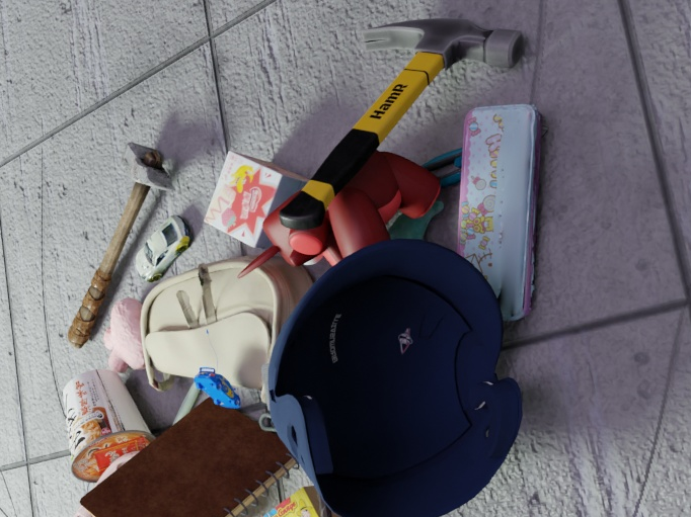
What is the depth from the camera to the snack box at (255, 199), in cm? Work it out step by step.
Edge pixels: (269, 162), (235, 239)
Real size across the view ≈ 10.2 cm
Size in pixels = sqrt((269 - 235)^2 + (239 - 162)^2) = 84 px
Focal length ≈ 930 px
Distance from the camera = focal length * real size / size in pixels = 930 * 10.2 / 84 = 112.9 cm
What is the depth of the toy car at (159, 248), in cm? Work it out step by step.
Edge pixels: (186, 222), (139, 276)
Real size across the view ≈ 9.8 cm
Size in pixels = sqrt((186 - 139)^2 + (276 - 222)^2) = 72 px
Distance from the camera = focal length * real size / size in pixels = 930 * 9.8 / 72 = 126.6 cm
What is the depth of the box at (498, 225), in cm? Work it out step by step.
Edge pixels: (514, 104), (504, 321)
Real size across the view ≈ 21.9 cm
Size in pixels = sqrt((514 - 504)^2 + (321 - 104)^2) = 217 px
Distance from the camera = focal length * real size / size in pixels = 930 * 21.9 / 217 = 93.9 cm
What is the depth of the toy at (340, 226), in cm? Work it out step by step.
Edge pixels: (241, 276), (425, 169)
Real size across the view ≈ 23.0 cm
Size in pixels = sqrt((425 - 241)^2 + (276 - 169)^2) = 213 px
Distance from the camera = focal length * real size / size in pixels = 930 * 23.0 / 213 = 100.4 cm
